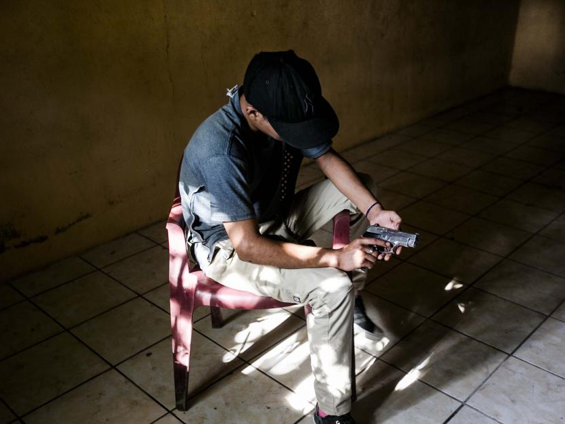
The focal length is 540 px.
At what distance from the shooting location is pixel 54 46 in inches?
97.5

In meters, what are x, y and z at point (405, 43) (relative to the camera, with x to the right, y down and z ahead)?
(0.99, -1.35, 4.36)

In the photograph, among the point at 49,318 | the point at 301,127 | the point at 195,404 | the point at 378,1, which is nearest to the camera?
the point at 301,127

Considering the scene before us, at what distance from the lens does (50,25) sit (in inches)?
96.1

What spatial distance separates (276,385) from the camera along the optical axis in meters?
1.96

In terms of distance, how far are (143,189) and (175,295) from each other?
1396 mm

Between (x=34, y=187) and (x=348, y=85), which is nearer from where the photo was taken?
(x=34, y=187)

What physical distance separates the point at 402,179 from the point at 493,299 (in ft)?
4.55

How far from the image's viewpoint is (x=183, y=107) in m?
3.07

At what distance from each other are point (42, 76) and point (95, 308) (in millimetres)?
1074

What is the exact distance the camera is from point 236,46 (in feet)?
10.6

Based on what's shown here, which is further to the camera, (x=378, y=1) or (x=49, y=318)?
(x=378, y=1)

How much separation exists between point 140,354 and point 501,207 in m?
2.25

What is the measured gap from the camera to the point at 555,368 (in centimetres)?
200

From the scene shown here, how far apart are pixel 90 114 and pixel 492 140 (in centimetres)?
312

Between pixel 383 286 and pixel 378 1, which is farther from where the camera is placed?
pixel 378 1

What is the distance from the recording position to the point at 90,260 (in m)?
2.80

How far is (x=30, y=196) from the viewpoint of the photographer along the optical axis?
2.60m

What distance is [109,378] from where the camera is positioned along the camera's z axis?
2019mm

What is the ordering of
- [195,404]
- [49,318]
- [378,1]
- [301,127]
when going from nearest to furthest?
[301,127], [195,404], [49,318], [378,1]

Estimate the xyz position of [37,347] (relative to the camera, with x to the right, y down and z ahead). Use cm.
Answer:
(-98, 54, 219)

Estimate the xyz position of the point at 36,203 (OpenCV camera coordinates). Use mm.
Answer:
(-1187, -39, 2631)

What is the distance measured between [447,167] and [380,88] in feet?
2.95
